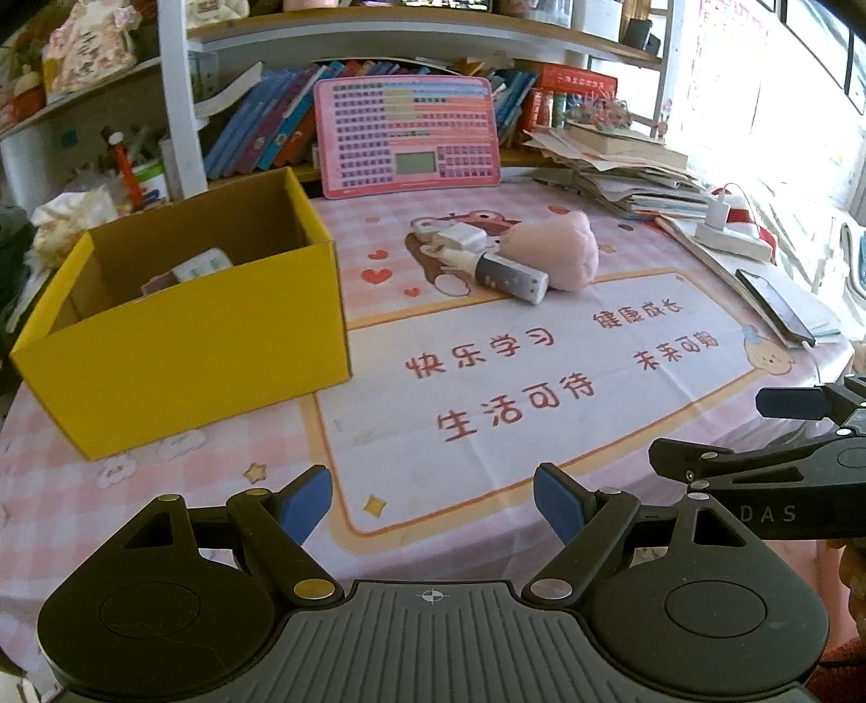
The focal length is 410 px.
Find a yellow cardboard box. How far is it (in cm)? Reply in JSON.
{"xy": [184, 346], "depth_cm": 21.9}
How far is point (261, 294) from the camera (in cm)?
22.5
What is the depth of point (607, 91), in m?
0.690
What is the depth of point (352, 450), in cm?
26.4
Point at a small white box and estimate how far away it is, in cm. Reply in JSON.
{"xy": [458, 237], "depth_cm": 44.0}
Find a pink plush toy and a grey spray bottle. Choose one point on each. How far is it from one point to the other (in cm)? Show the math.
Pink plush toy: at (558, 252), depth ≈ 37.8 cm
Grey spray bottle: at (509, 276), depth ≈ 38.7 cm
Offset in the image plane ≈ 5.5 cm
Depth offset = 38.7 − 37.8 = 0.9 cm
Straight-line distance = √(offset in the image plane² + depth offset²) = √(5.5² + 0.9²) = 5.6 cm
